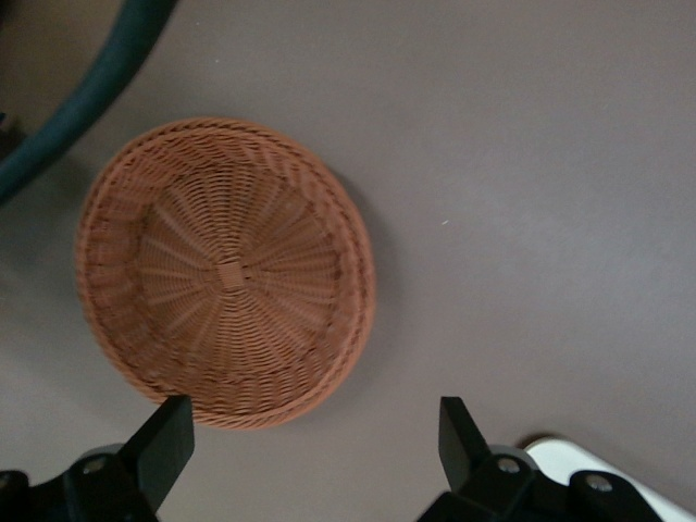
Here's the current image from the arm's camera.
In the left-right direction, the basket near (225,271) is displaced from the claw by 11cm to the left.
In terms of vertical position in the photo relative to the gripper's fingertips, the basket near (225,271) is further up.
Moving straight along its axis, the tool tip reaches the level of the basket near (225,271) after 26cm.
